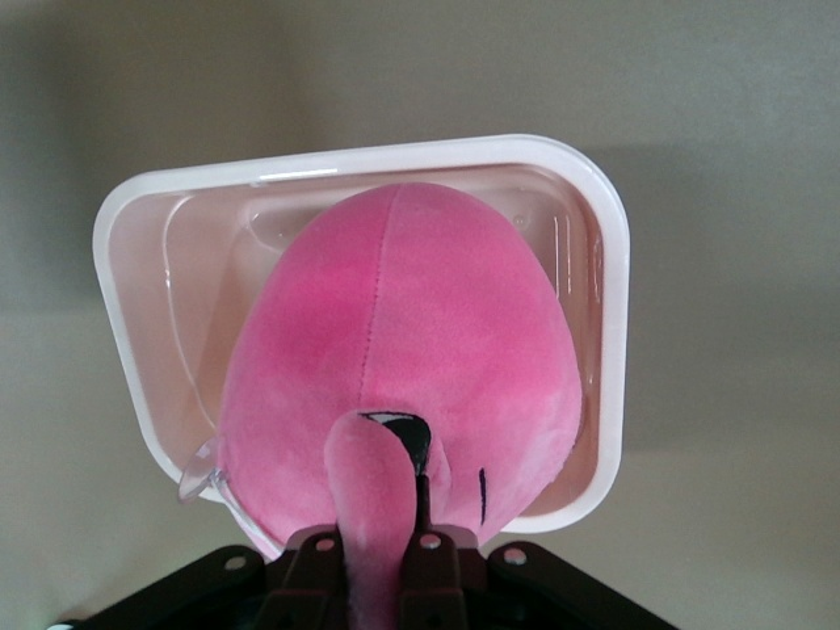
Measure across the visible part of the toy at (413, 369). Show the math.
Real size ≈ 14.3 cm
Endpoints: (251, 532), (530, 252)
Apparent size = √((530 − 251)² + (532 − 252)²) = 395 px
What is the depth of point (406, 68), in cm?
37.8
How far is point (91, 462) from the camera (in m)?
0.584
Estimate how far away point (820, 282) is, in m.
0.359
